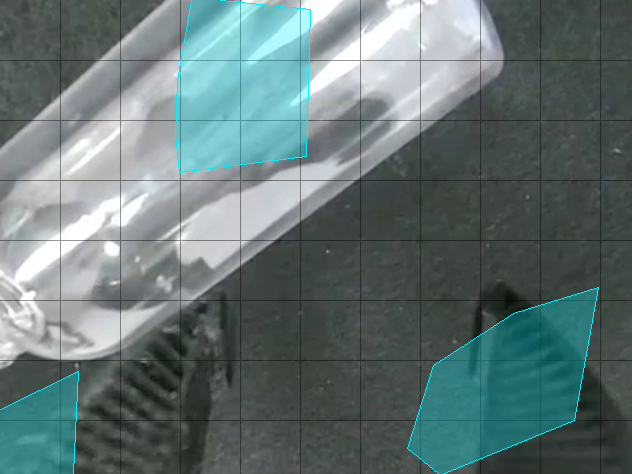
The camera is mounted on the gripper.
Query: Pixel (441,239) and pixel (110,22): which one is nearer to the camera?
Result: Pixel (110,22).
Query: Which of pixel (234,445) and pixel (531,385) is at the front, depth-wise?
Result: Pixel (531,385).
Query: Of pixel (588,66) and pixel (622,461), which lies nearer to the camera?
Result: Pixel (622,461).
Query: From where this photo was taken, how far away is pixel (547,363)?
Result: 10.7 centimeters.
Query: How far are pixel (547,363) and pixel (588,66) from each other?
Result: 6.1 centimeters.
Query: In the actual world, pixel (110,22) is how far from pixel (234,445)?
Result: 10.7 centimeters.
